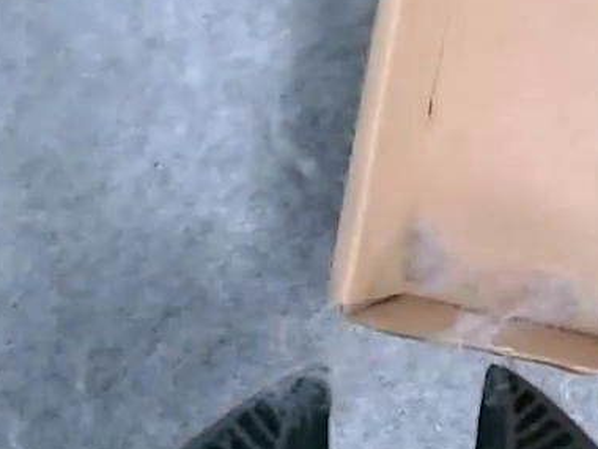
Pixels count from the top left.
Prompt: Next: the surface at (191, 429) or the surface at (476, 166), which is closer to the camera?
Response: the surface at (476, 166)

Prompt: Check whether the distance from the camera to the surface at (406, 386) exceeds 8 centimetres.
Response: yep

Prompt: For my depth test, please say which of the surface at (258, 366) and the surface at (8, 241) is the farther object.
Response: the surface at (8, 241)

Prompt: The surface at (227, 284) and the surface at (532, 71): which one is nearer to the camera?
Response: the surface at (532, 71)

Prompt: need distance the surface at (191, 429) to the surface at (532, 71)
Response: about 14.4 centimetres

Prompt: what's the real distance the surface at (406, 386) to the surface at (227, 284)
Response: about 6.2 centimetres

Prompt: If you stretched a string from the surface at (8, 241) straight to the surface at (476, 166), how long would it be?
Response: about 15.2 centimetres

